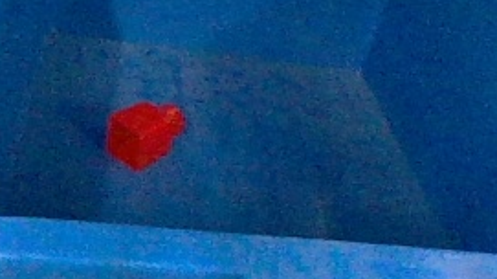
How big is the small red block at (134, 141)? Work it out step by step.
Real size: about 5.1 cm
Edges: (120, 163), (158, 105)
Size in pixels = sqrt((158 - 120)^2 + (163 - 105)^2) = 69 px
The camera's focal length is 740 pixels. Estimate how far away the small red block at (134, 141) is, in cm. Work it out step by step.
Depth = focal length * real size / size in pixels = 740 * 5.1 / 69 = 54.7 cm
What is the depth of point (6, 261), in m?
0.20
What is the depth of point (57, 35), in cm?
67.8
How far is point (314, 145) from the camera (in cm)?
61.6
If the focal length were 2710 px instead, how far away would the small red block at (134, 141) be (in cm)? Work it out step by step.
Depth = focal length * real size / size in pixels = 2710 * 5.1 / 69 = 200.3 cm
